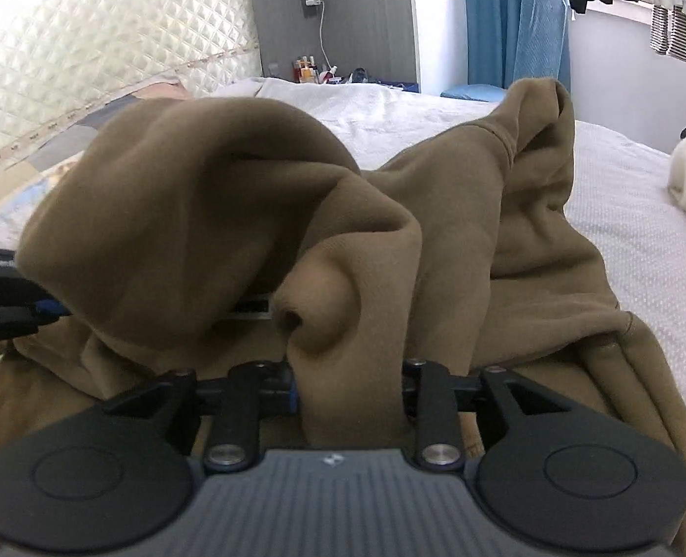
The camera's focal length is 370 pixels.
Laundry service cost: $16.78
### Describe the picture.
A black gripper holds a bunched-up brown garment over a bed with a pale cover, with a quilted headboard and a blue curtain behind.

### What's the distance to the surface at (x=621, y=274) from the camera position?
0.283 metres

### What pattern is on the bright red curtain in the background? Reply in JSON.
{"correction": "The curtain in the background is blue, not bright red."}

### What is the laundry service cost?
$16.78

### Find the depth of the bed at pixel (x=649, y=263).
0.287 metres

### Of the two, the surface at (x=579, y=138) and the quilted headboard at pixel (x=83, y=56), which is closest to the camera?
the surface at (x=579, y=138)

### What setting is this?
A bedroom, on a bed

